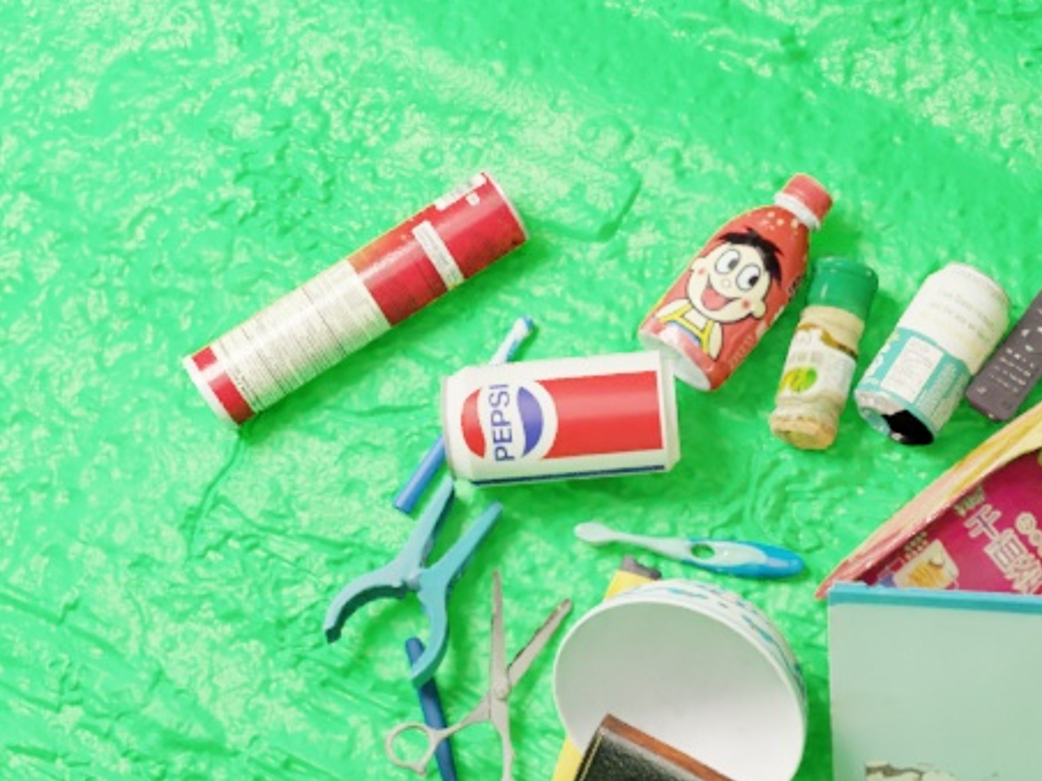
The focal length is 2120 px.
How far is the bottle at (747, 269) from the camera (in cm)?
124.9
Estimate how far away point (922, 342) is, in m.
1.20
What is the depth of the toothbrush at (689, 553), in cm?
123.1
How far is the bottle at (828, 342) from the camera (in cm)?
124.2
